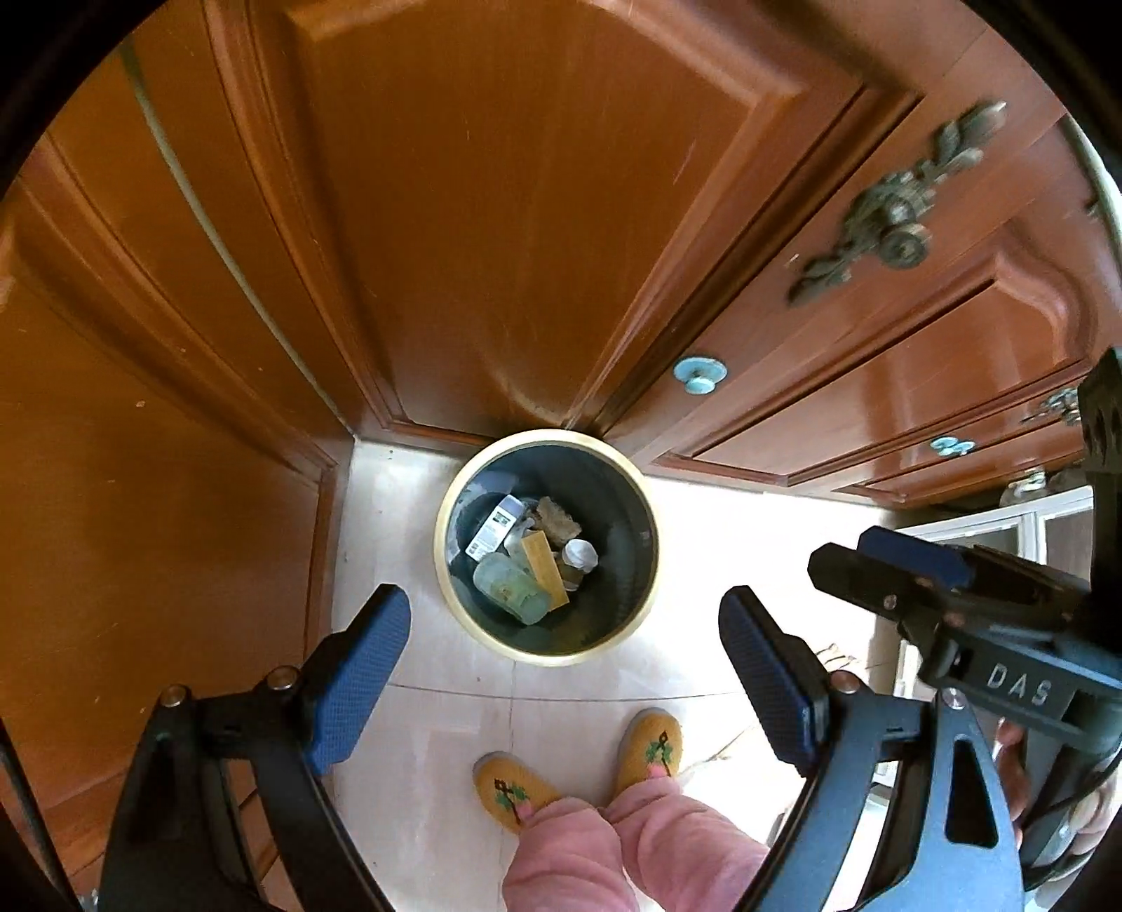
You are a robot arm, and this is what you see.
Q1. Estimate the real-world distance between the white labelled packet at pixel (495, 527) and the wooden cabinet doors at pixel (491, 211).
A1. roughly 0.460 m

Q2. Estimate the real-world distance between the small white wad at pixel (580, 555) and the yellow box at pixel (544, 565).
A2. roughly 0.052 m

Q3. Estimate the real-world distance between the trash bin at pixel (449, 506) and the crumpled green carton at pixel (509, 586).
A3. roughly 0.205 m

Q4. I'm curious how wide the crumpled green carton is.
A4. Roughly 0.065 m.

